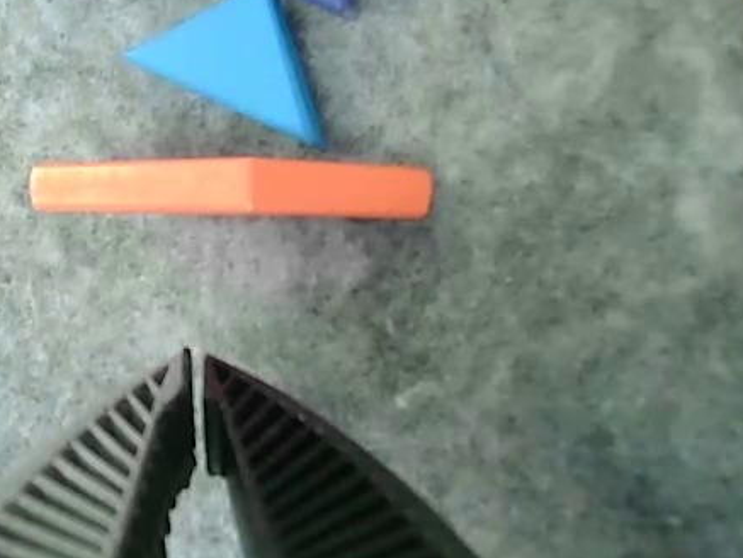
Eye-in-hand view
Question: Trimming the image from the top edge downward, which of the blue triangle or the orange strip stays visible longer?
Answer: The orange strip.

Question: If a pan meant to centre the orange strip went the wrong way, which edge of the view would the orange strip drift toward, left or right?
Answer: Left.

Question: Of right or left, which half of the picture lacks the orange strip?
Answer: Right.

